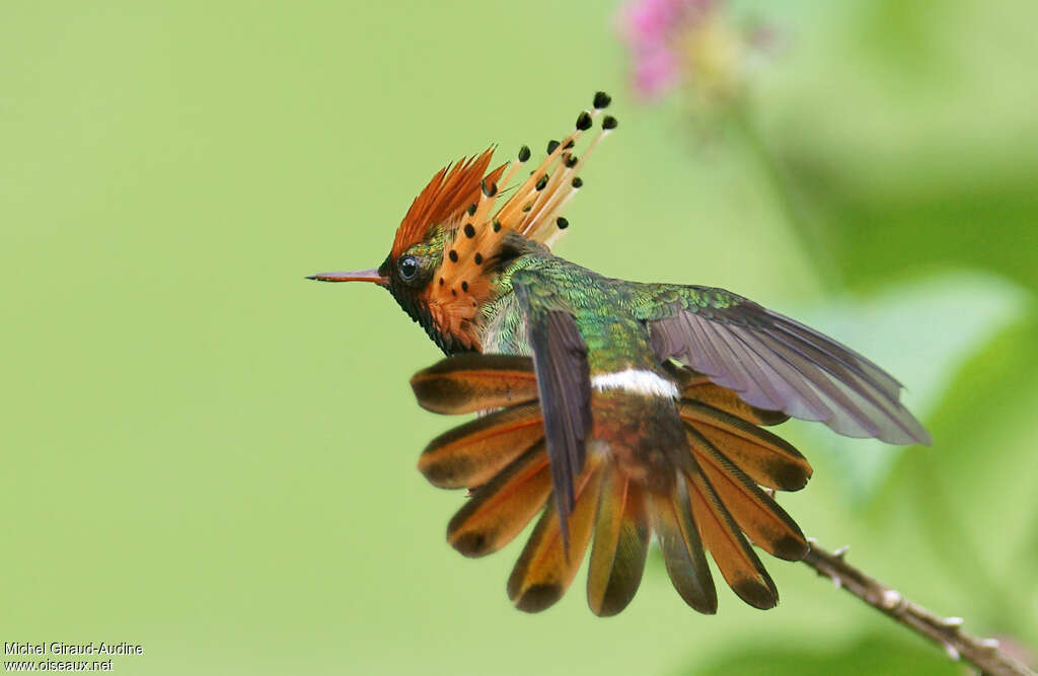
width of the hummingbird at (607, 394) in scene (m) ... 0.034
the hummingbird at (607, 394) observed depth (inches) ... 7.7
